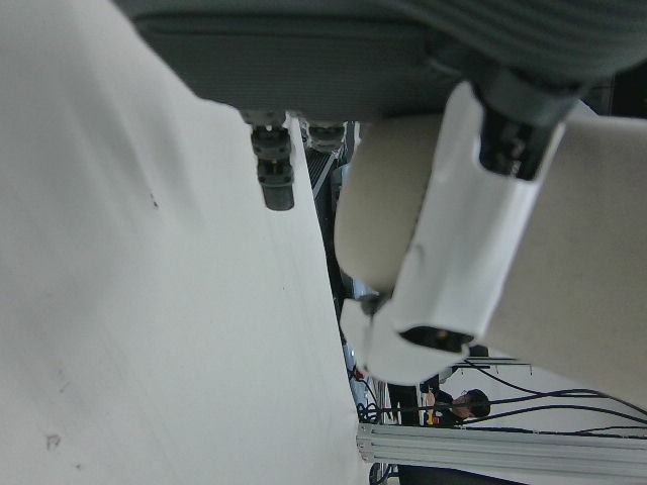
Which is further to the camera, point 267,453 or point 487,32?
point 267,453

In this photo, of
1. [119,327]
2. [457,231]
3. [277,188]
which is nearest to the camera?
[457,231]

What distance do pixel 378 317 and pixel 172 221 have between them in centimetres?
23.1

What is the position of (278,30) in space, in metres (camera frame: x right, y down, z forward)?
(-0.008, -0.035, 0.077)

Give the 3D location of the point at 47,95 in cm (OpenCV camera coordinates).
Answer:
(-12.8, -6.7, 21.5)

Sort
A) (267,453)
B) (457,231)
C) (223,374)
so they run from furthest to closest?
(267,453) → (223,374) → (457,231)

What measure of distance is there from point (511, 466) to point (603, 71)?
2.610ft

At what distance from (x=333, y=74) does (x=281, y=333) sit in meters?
0.420

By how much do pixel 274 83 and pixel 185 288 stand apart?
251 millimetres

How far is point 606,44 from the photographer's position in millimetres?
60

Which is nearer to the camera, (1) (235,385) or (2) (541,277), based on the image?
(2) (541,277)

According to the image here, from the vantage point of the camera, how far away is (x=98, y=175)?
0.245 metres

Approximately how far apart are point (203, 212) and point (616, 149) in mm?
291

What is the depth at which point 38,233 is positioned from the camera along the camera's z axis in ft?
0.682

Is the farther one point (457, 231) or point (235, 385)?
point (235, 385)

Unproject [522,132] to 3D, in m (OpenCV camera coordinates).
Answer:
(0.031, -0.017, 0.075)

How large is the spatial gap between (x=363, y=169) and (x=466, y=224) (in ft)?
0.104

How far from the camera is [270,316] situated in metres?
0.456

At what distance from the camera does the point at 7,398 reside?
190 mm

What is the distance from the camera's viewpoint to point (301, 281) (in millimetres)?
551

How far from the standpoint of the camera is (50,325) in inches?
8.33

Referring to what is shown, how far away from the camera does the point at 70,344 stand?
0.222 m

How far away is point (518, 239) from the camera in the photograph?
3.35 inches
